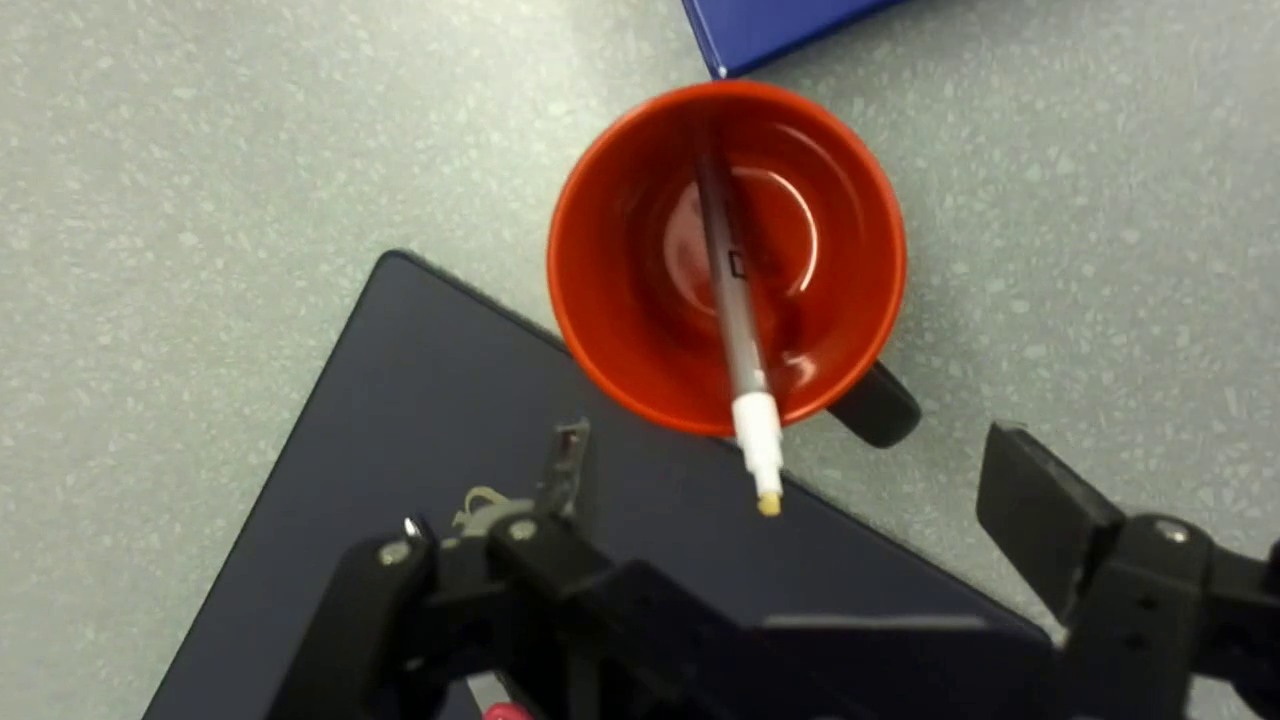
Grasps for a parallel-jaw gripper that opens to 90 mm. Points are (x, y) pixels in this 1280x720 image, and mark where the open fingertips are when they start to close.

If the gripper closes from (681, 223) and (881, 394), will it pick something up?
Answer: Yes

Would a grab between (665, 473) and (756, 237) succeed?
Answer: Yes

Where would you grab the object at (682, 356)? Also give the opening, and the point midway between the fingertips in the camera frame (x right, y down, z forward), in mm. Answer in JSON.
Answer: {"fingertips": [[692, 438], [911, 178]], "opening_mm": 90, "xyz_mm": [41, -12, 197]}

